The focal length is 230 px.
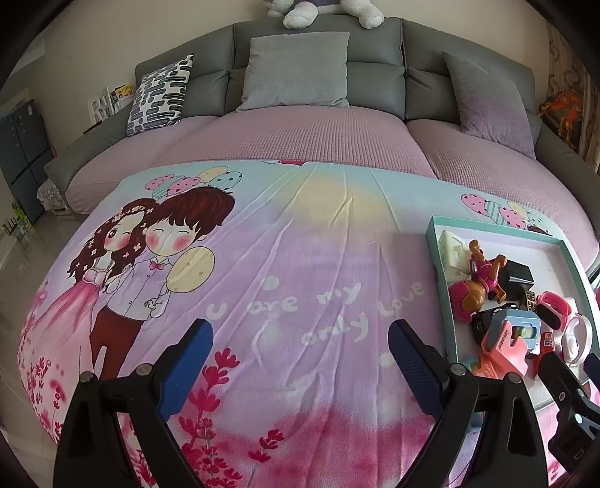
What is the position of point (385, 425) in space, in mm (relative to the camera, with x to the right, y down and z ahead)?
(66, 128, 133)

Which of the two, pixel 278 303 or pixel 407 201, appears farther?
pixel 407 201

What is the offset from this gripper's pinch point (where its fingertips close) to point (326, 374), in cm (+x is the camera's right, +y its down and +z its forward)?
(2.3, 5.8, 3.8)

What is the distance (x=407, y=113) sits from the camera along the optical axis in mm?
726

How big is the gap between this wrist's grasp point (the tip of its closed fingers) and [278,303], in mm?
87

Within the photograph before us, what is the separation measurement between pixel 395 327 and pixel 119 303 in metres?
0.295

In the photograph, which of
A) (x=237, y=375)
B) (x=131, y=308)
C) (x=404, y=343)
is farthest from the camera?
(x=131, y=308)

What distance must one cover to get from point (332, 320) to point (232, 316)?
9.3 cm

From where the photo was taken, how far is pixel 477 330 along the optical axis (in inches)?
6.30

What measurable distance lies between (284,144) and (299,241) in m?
0.308

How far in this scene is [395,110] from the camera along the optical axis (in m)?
0.724

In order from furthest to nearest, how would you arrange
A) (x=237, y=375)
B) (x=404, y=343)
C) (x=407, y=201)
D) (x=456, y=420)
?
(x=407, y=201) → (x=237, y=375) → (x=404, y=343) → (x=456, y=420)

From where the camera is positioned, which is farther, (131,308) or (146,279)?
(146,279)

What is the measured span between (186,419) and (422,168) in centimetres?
55.7

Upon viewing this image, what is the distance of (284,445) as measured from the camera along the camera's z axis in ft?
0.426

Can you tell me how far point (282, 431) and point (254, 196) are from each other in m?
0.291

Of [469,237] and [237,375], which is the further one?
[469,237]

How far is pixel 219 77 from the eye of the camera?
31.22 inches

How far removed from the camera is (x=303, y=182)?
0.338m

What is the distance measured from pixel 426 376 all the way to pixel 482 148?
2.397 feet

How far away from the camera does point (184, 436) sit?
5.07 inches

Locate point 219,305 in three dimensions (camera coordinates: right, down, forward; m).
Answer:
(-0.079, 0.046, 0.216)

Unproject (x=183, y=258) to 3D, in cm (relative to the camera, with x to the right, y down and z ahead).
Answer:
(-14.2, 0.0, 26.0)

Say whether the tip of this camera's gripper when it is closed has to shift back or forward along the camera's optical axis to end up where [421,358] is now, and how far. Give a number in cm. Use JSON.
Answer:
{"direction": "back", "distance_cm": 5.5}

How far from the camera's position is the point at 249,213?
29.9cm

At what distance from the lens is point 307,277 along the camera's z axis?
0.232 m

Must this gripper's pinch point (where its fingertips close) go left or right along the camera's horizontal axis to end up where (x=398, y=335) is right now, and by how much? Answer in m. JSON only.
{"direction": "right", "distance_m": 0.048}
